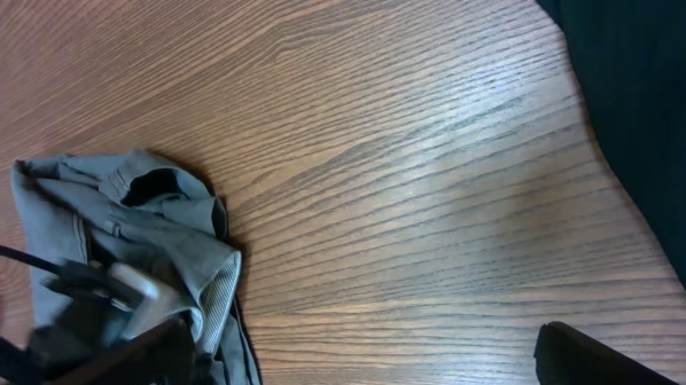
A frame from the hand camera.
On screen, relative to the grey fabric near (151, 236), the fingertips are lower.
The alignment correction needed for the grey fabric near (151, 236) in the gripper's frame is 18.1 centimeters to the left and 8.4 centimeters down.
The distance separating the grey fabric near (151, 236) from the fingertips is 28.4 centimeters.
